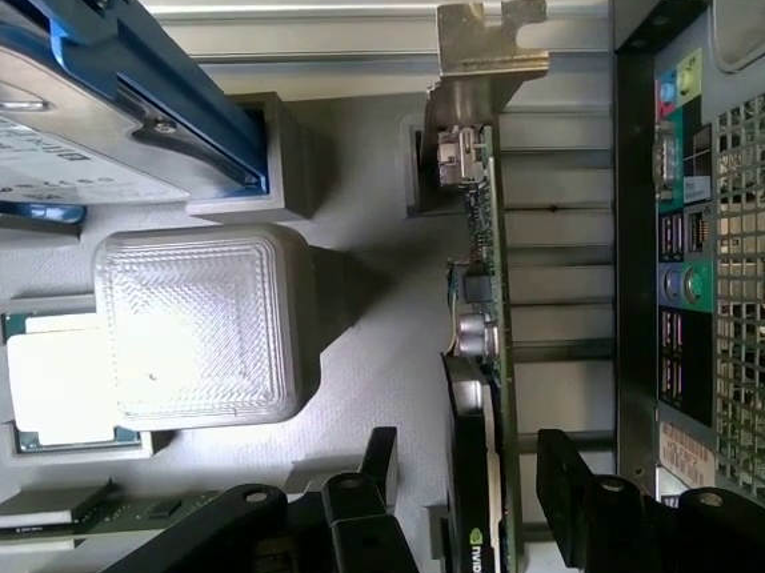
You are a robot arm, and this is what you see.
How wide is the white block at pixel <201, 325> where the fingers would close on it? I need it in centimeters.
approx. 2.9 cm
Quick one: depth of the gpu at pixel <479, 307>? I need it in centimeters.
approx. 14.3 cm
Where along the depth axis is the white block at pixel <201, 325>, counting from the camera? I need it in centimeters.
approx. 7.2 cm
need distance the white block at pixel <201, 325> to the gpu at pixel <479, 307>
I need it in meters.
approx. 0.084 m
